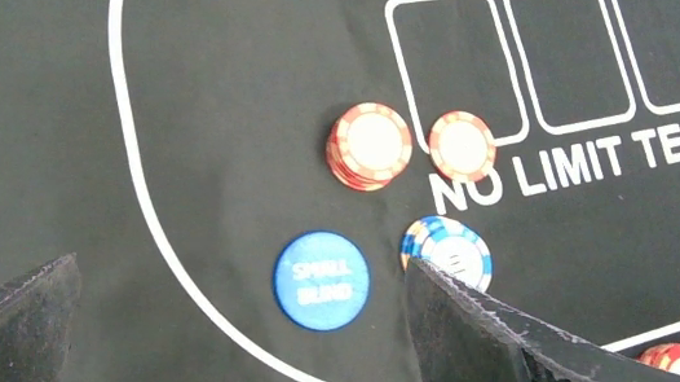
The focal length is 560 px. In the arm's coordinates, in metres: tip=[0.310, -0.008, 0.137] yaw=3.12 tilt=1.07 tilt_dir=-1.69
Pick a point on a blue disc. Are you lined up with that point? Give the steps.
Blue disc: at (321, 272)
Where the gripper would land if lowered straight down: (206, 285)
Offset right in the image ≈ 0.057 m
Offset up in the image ≈ 0.006 m
Image right, in the arm's axes = (cos(yaw), sin(yaw)) = (cos(3.12), sin(3.12)) = (-1.000, 0.022)
Image up, in the arm's axes = (-sin(yaw), cos(yaw)) = (-0.022, -1.000)
Move = offset right × image right + offset up × image up = 0.057 × (-1.000, 0.022) + 0.006 × (-0.022, -1.000) = (-0.057, -0.005) m
Goal = tip + move = (0.310, -0.008) + (-0.057, -0.005) = (0.253, -0.013) m
Distance to move = √((-0.057)² + (-0.005)²) = 0.057 m
Lined up (within 0.02 m)? 0.057 ≥ 0.02, so no
